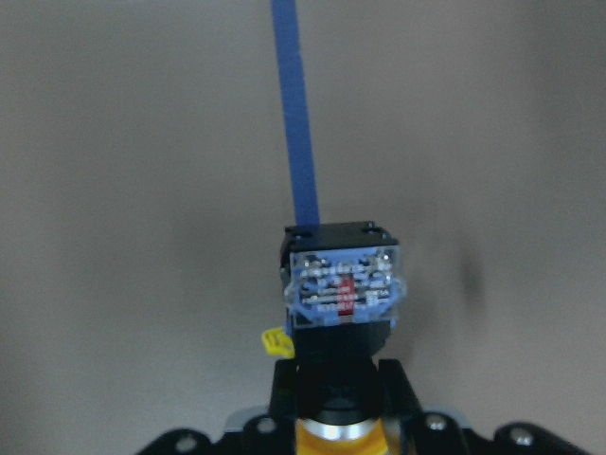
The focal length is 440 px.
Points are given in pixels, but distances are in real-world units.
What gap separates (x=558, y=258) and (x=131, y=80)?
0.18 meters

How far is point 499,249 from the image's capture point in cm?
16.6

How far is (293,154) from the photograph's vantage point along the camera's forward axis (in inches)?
6.77

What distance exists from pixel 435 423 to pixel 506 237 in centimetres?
8.2

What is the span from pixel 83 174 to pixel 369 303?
132 millimetres

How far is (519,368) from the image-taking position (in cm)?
16.9

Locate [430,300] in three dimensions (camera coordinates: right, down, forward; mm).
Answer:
(49, 27, 171)

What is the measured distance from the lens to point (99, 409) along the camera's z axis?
0.19 m

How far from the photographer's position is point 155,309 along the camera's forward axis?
0.18 metres

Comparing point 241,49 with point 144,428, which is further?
point 144,428

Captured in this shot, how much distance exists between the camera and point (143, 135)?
0.587ft

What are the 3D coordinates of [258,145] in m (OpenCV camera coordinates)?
(-0.018, -0.033, 0.173)

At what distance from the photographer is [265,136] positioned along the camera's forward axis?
173 millimetres

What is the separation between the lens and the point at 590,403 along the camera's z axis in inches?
6.56

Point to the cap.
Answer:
[339, 442]

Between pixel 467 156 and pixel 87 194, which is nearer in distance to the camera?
pixel 467 156
